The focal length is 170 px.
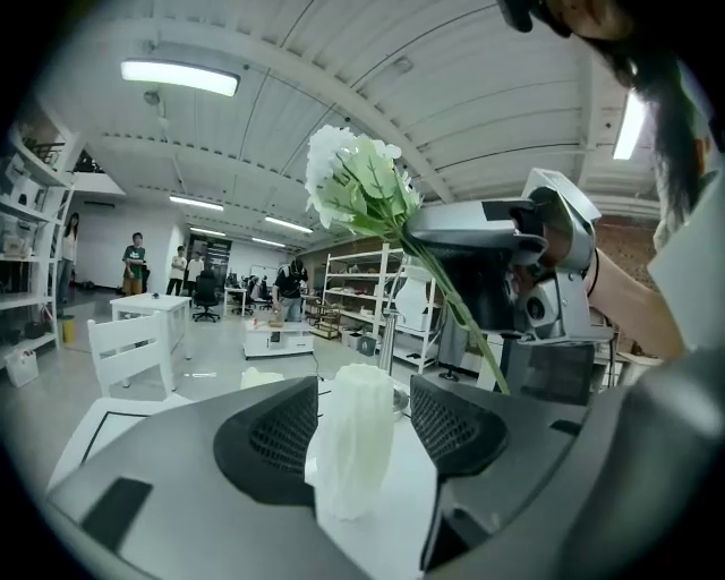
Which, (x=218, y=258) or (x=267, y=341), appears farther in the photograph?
(x=218, y=258)

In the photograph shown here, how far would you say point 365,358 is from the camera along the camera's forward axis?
2677mm

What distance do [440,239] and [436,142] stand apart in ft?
7.414

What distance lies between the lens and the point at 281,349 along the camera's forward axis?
217.7cm

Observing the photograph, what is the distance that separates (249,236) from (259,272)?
3.765ft

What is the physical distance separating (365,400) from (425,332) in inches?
90.90

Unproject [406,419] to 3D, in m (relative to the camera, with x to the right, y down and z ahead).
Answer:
(0.100, 0.308, 0.352)

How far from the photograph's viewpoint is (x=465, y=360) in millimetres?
2290

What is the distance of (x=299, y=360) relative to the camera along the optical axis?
7.227 ft

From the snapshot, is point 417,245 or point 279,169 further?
point 279,169

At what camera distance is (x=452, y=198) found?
2.392m

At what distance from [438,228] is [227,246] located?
616.8cm

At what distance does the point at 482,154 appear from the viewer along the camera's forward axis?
1440mm

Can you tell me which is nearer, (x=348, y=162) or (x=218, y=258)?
(x=348, y=162)

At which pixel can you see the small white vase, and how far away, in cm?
(354, 436), 10.6 cm

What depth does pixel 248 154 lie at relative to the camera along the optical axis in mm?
1794

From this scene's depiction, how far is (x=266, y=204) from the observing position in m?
3.340

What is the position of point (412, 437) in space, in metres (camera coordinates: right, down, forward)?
(0.104, 0.314, 0.296)
